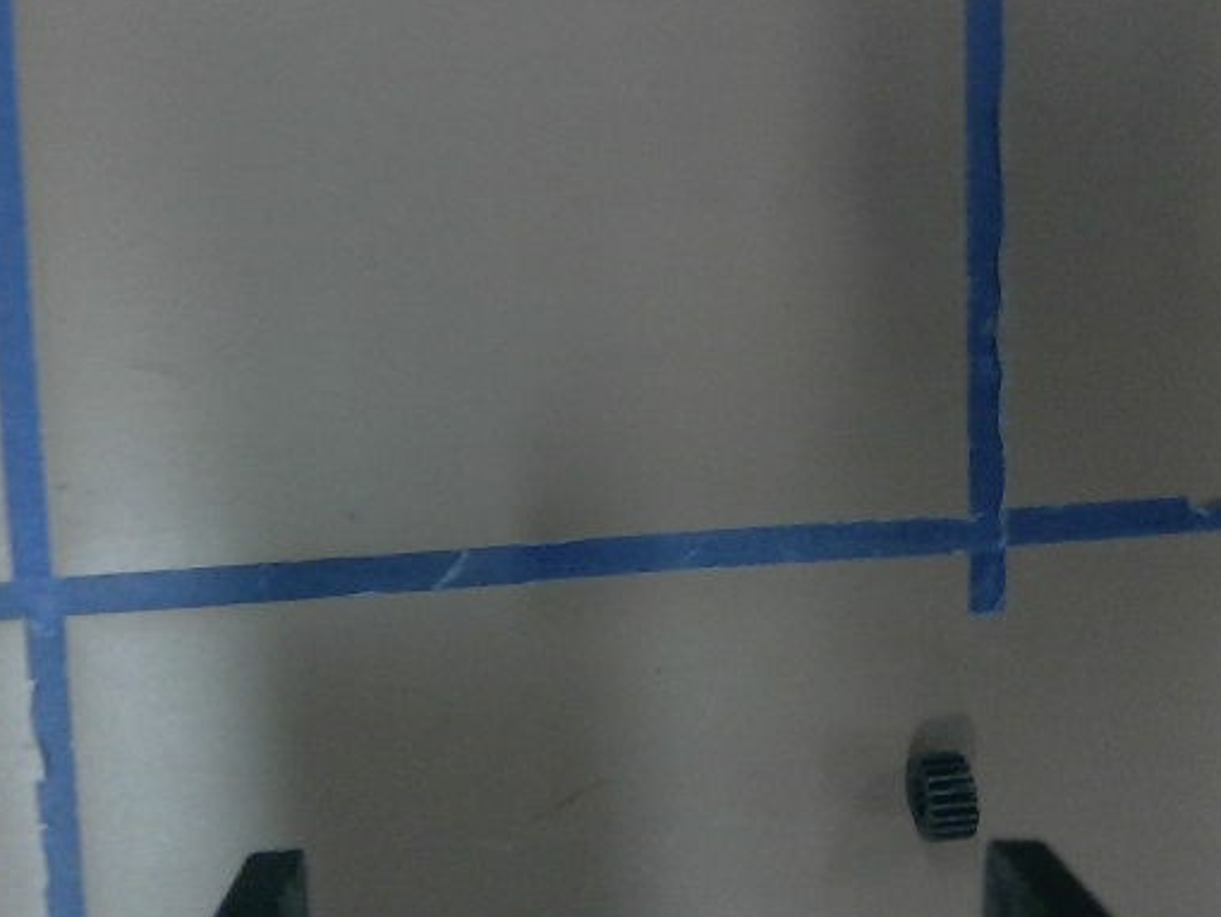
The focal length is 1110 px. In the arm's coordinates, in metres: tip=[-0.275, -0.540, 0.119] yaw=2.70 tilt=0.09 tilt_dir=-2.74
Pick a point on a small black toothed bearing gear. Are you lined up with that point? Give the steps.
Small black toothed bearing gear: pixel (942, 788)
Where the gripper would land: (575, 671)
Offset right in the picture ≈ 0.095 m
Offset up in the picture ≈ -0.033 m
Picture right, in the arm's axes = (cos(yaw), sin(yaw)) = (cos(2.70), sin(2.70)) = (-0.904, 0.427)
Picture up, in the arm's axes = (-sin(yaw), cos(yaw)) = (-0.427, -0.904)
Move = offset right × picture right + offset up × picture up = 0.095 × (-0.904, 0.427) + (-0.033) × (-0.427, -0.904) = (-0.072, 0.070) m
Goal = tip + move = (-0.275, -0.540) + (-0.072, 0.070) = (-0.347, -0.470) m
Distance to move = √((-0.072)² + 0.070²) = 0.100 m
Lined up (within 0.02 m)? 0.100 ≥ 0.02, so no
